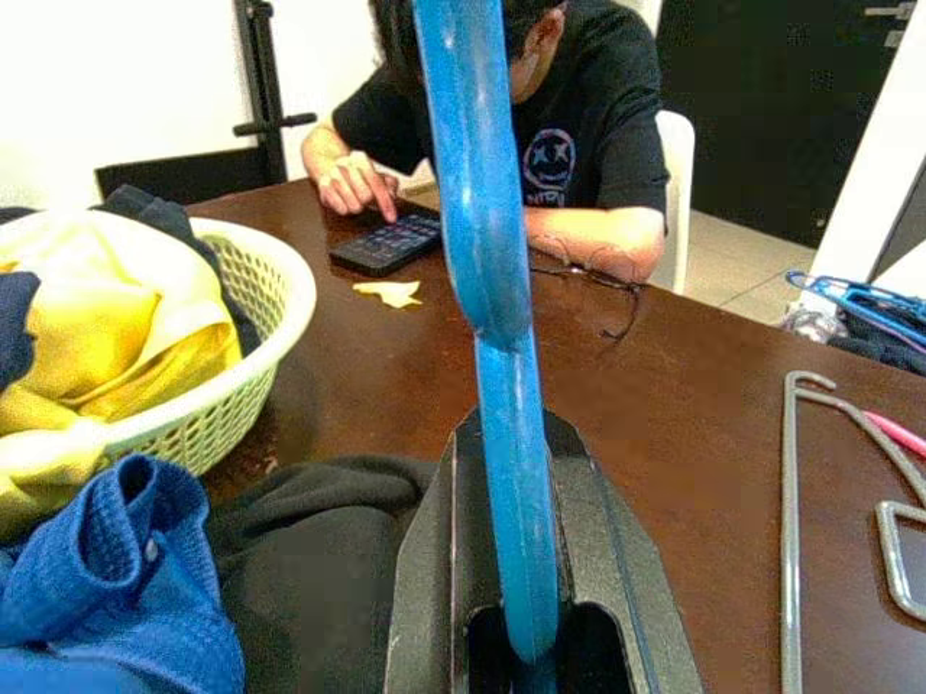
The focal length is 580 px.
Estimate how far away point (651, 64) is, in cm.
68.9
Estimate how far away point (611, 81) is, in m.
0.678
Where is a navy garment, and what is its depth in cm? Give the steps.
Location: (18, 285)
Endpoints: (20, 272), (20, 378)
Size in the image = 378 - 272 = 106 px
Actual size ≈ 4.8 cm
Distance = focal length * actual size / size in the image = 580 * 4.8 / 106 = 26.3 cm
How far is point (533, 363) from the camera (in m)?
0.063
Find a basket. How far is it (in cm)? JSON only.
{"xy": [191, 433], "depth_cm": 29.7}
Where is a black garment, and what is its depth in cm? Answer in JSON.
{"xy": [589, 145], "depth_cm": 71.7}
